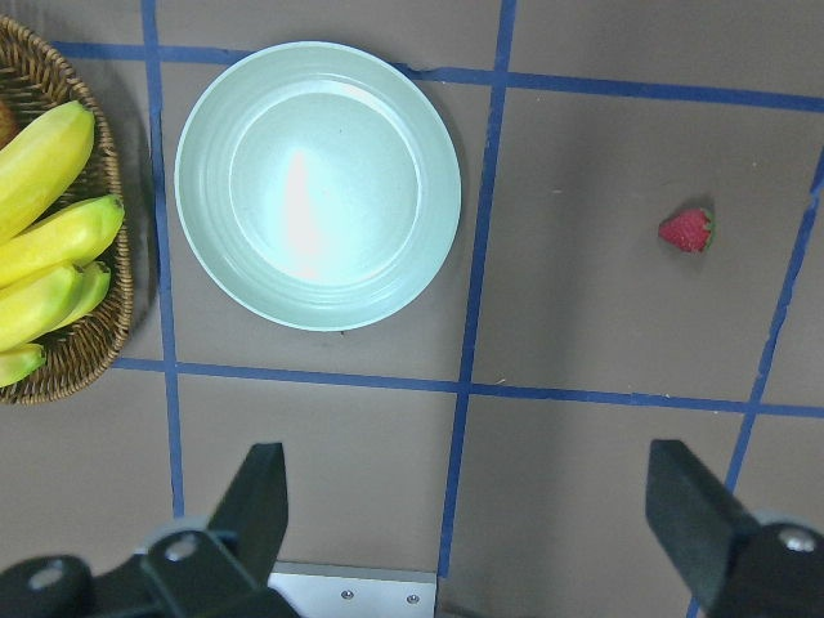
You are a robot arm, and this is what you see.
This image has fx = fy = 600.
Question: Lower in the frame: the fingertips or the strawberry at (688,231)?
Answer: The fingertips

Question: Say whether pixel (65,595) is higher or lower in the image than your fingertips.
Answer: Lower

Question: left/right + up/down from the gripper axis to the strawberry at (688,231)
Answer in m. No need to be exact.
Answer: 0.17 meters to the right and 0.04 meters up

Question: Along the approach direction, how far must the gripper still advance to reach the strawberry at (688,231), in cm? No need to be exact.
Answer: Approximately 28 centimeters

